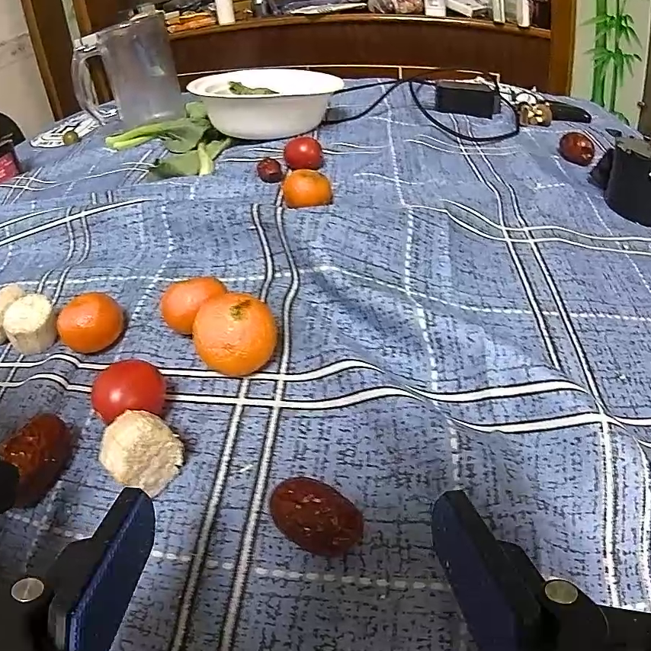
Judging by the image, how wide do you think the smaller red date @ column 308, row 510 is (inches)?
Probably around 0.8 inches.
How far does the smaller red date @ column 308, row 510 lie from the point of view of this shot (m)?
Close to 0.141 meters.
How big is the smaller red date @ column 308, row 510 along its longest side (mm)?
It's 31 millimeters long.
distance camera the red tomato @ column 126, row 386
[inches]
Maybe 7.0 inches.
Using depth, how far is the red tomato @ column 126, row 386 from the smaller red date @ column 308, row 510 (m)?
~0.087 meters
